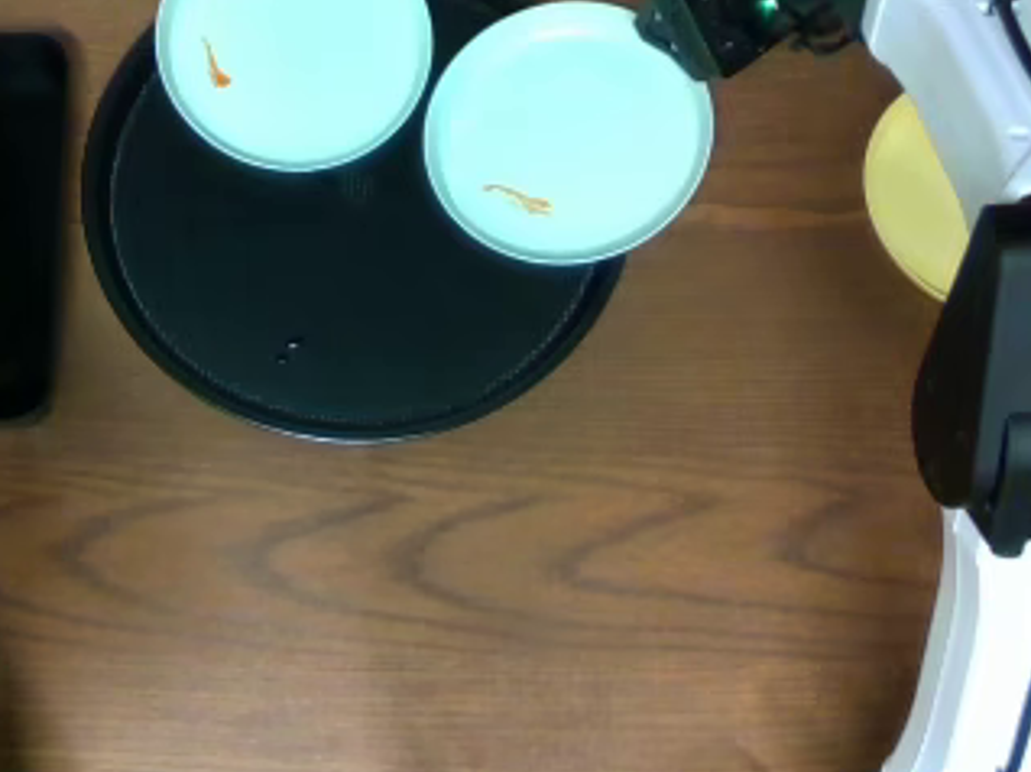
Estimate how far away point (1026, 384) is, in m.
0.540
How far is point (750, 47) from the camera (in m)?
0.855
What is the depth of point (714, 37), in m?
0.847
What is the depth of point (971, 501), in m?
0.562
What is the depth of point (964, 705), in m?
0.625
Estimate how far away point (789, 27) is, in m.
0.818
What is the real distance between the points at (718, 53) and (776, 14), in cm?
4.4
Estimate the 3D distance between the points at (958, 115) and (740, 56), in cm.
25.4
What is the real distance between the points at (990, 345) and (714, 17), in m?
0.359
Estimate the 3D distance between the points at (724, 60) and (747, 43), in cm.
1.8
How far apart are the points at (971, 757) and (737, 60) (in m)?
0.403
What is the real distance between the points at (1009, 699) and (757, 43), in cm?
39.9
